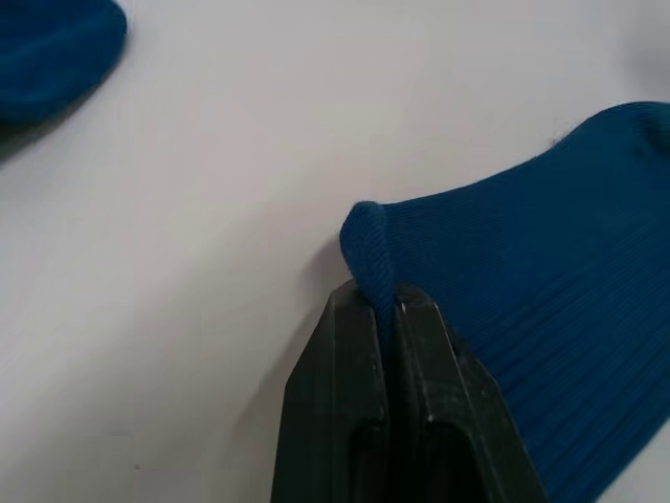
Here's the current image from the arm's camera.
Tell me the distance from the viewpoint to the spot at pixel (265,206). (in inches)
about 4.6 inches

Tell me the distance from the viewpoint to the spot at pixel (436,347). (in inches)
about 2.6 inches

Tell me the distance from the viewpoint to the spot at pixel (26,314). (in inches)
about 3.6 inches

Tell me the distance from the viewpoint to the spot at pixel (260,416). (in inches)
about 3.5 inches

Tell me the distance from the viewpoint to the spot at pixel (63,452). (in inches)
about 3.1 inches

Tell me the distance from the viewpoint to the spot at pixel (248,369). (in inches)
about 3.7 inches

